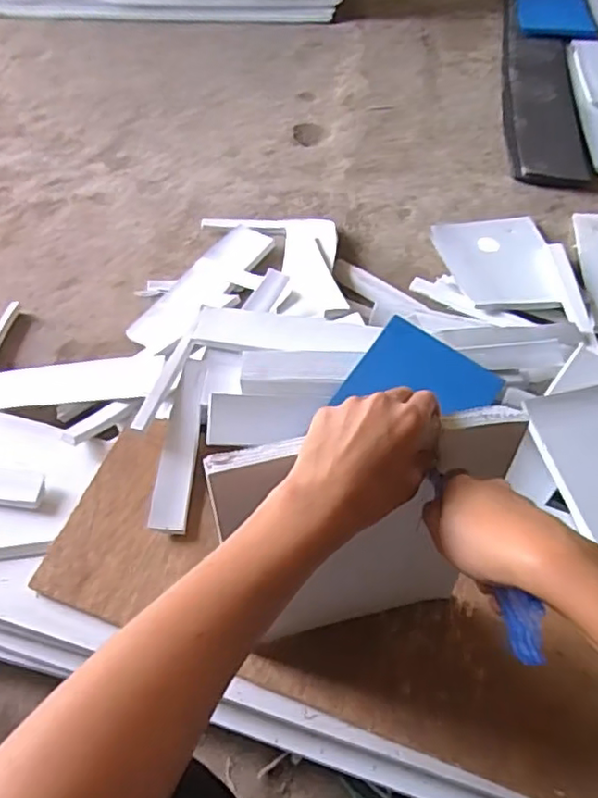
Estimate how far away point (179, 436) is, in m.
0.696
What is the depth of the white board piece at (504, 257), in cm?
98.2
